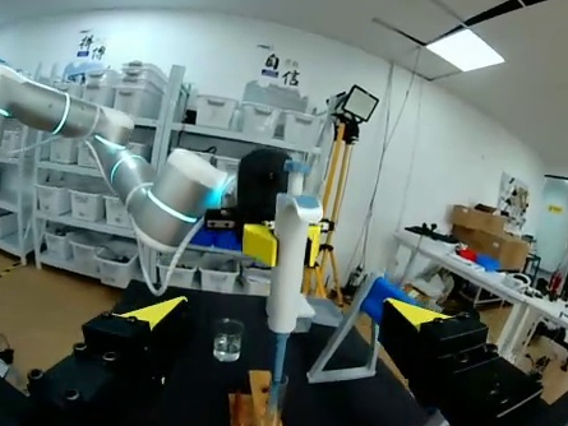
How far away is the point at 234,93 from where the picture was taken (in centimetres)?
223.9

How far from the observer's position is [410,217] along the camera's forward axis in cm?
290.5

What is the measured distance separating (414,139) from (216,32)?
94.05 inches

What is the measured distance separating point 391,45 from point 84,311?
3.501m

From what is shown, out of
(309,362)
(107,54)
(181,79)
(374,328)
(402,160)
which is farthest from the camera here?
(402,160)

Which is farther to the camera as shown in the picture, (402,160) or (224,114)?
(402,160)

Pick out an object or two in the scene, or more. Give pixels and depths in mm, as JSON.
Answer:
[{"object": "pipette", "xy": [287, 244], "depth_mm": 197}]

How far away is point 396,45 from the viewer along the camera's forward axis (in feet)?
6.946

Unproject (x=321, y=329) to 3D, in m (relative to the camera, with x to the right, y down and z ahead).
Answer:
(0.105, 0.333, 0.713)

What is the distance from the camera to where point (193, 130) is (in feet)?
5.716

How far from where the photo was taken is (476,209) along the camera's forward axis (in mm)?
2794

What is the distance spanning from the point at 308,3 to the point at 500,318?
396.4 cm

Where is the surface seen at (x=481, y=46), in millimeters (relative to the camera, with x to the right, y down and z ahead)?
(1714, -1436, 1517)

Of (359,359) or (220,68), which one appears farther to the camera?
(220,68)

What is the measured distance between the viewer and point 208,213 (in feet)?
1.098

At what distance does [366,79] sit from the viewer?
2.470 meters

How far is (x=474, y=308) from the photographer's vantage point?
98.07 inches

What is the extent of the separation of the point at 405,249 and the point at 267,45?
2682mm
